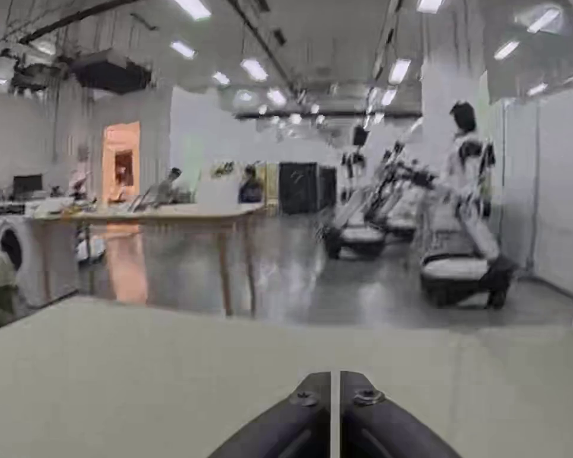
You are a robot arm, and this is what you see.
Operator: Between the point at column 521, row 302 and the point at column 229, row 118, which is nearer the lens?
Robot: the point at column 521, row 302
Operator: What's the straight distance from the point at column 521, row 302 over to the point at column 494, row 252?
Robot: 0.49 m
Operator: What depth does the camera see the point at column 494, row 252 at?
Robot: 2.17 m
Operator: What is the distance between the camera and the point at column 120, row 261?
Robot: 4.00 m
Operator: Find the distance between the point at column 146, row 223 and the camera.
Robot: 1.95 m
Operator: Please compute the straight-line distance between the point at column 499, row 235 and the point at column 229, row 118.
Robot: 6.67 m
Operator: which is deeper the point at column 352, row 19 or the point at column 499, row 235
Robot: the point at column 352, row 19
